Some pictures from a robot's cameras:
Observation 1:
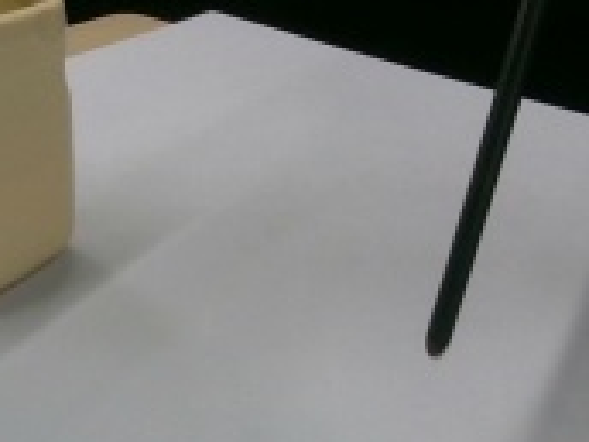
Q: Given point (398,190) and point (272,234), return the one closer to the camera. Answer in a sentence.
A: Pretty sure it's point (272,234).
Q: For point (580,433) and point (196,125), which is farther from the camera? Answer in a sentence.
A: Point (196,125) is farther.
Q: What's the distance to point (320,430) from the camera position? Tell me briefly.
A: 25 cm.
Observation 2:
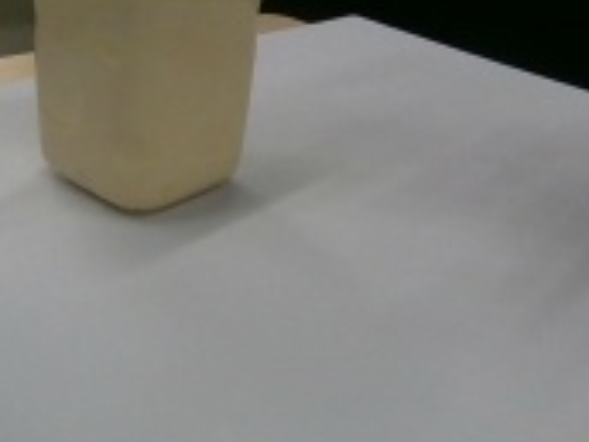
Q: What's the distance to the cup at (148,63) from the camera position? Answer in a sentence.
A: That's 31 cm.
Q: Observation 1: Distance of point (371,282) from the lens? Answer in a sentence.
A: It's roughly 34 cm from the lens.
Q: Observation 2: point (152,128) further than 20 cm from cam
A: yes
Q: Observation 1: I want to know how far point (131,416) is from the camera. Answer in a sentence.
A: The camera is 25 cm from point (131,416).
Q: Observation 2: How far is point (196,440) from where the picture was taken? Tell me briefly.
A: About 23 cm from the camera.
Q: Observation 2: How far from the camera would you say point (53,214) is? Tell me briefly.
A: Roughly 34 cm.
